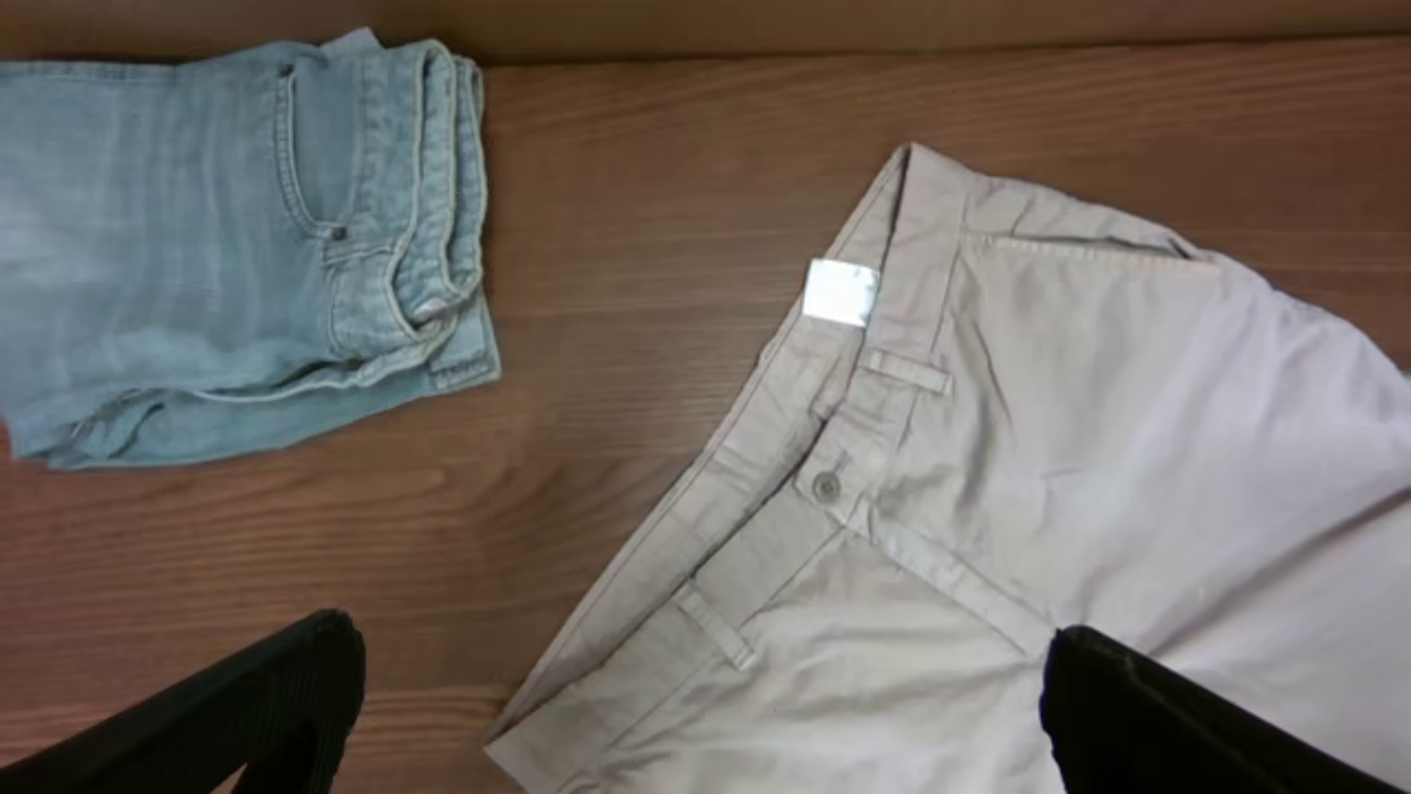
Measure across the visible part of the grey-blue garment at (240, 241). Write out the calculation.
Physical size: about 23.1 cm
Edges: (228, 59), (254, 448)
Size in the image = sqrt((254 - 228)^2 + (448 - 59)^2) = 390 px
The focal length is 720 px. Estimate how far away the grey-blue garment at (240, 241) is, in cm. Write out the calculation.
Depth = focal length * physical size / size in the image = 720 * 23.1 / 390 = 42.6 cm
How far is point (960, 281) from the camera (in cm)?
44.4
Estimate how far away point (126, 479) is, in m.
0.41
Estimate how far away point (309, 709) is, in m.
0.08
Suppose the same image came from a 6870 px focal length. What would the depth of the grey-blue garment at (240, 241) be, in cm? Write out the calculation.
Depth = focal length * physical size / size in the image = 6870 * 23.1 / 390 = 406.9 cm
